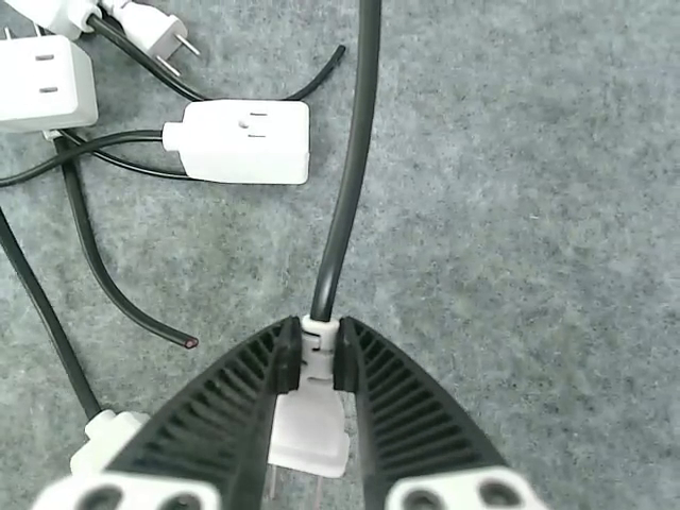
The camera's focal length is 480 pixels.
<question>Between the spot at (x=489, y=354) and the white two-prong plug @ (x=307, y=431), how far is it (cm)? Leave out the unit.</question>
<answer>10.1</answer>
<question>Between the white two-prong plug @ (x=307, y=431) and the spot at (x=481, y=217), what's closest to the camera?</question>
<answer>white two-prong plug @ (x=307, y=431)</answer>
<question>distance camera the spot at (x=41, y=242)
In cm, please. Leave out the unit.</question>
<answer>20.3</answer>
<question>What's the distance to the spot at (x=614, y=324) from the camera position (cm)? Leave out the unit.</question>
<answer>20.0</answer>
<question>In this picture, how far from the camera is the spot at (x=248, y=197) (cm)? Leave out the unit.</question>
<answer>20.7</answer>
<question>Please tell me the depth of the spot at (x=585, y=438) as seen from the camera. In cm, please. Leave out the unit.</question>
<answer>19.4</answer>
